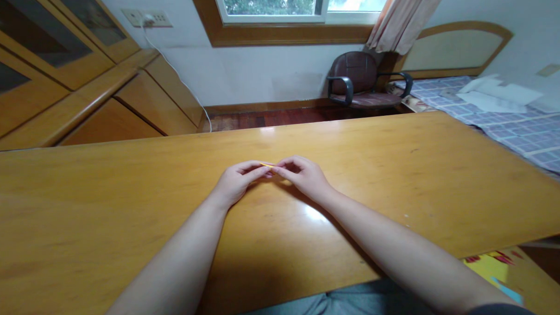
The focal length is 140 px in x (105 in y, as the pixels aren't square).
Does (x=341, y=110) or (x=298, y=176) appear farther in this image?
(x=341, y=110)

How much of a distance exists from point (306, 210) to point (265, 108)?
5.593 ft

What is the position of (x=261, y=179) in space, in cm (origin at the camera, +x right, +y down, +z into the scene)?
(-4.3, 7.1, 34.9)

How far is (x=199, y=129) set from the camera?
153.0 centimetres

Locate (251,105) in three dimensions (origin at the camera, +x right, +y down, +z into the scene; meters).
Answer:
(-0.334, -0.811, 1.742)

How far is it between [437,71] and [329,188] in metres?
2.049

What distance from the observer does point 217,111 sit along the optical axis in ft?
5.656

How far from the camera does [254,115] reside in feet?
5.543

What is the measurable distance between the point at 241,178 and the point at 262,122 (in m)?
1.510

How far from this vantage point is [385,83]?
1335 mm

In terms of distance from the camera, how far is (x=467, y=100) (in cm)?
103.8

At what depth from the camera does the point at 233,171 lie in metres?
0.284

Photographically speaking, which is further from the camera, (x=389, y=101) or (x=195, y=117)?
(x=195, y=117)

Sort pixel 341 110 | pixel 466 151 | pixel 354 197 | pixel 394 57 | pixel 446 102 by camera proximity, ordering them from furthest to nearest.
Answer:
pixel 341 110 > pixel 394 57 > pixel 446 102 > pixel 466 151 > pixel 354 197

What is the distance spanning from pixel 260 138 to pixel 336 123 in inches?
10.52

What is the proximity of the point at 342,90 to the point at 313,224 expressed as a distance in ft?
5.017

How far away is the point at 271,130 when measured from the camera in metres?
0.474

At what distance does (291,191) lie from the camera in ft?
1.079

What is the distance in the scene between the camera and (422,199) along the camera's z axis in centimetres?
29.8

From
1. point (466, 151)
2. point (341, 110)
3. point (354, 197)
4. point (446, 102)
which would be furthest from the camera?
point (341, 110)

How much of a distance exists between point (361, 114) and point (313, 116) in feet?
2.091

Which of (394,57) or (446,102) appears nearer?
(446,102)

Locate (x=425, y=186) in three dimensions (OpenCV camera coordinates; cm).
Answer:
(34.8, 9.1, 31.8)
